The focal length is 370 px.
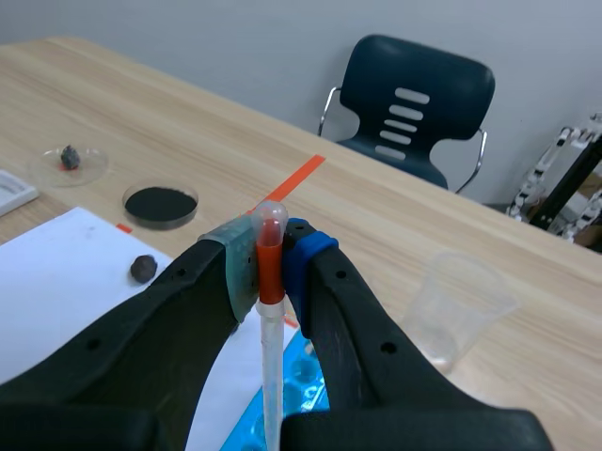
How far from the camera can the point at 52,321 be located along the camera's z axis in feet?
1.051

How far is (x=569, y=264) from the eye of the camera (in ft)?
1.774

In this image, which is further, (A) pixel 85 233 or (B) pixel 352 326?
(A) pixel 85 233

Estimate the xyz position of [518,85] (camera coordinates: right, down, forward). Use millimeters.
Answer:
(805, -524, 1382)

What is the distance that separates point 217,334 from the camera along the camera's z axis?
9.4 centimetres

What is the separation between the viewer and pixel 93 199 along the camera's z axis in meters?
0.442

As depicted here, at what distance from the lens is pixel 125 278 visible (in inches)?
14.53

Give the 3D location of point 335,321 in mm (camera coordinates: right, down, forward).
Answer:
(6, 20, 77)

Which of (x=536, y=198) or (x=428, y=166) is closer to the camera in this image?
(x=428, y=166)

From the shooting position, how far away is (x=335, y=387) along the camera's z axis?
0.078m

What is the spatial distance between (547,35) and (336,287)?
1.583 meters

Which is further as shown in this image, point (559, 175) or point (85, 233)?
point (559, 175)

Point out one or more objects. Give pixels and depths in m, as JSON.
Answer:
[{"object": "pipette", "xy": [271, 366], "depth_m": 0.122}]

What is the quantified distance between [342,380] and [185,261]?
1.77 inches

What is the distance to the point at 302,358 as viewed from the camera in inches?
12.67

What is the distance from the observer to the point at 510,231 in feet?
1.881

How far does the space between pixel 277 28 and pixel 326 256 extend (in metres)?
1.183
